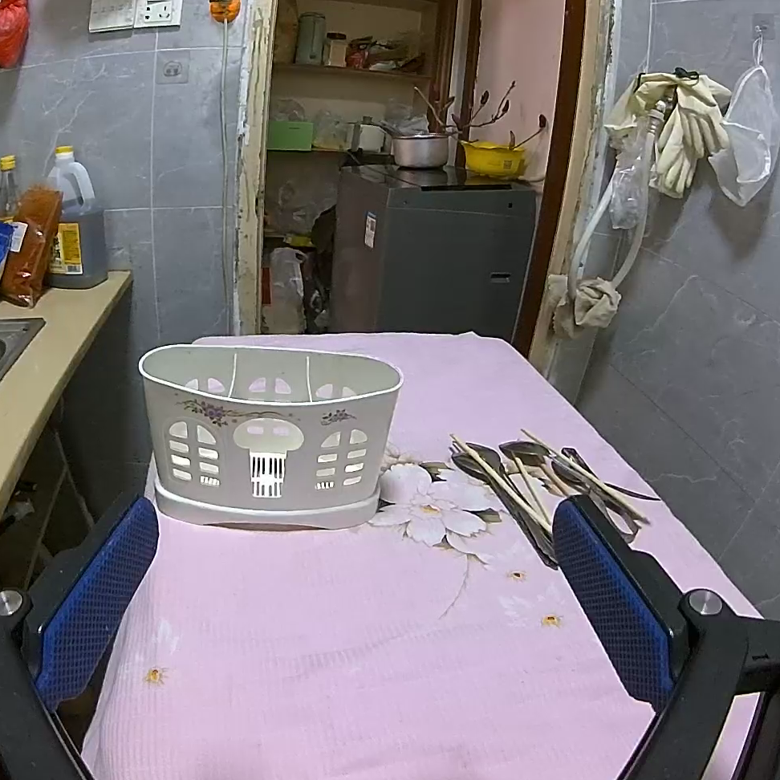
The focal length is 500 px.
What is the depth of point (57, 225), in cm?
70.6
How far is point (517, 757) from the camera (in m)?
0.209
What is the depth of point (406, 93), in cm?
204.1
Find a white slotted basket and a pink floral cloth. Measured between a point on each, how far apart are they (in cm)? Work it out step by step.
White slotted basket: pixel (263, 436), depth ≈ 32.7 cm
Pink floral cloth: pixel (396, 678), depth ≈ 26.4 cm
Gap across the image ≈ 17.3 cm
Depth gap = 32.7 − 26.4 = 6.3 cm
Total distance = √(gap across the image² + depth gap²) = √(17.3² + 6.3²) = 18.4 cm
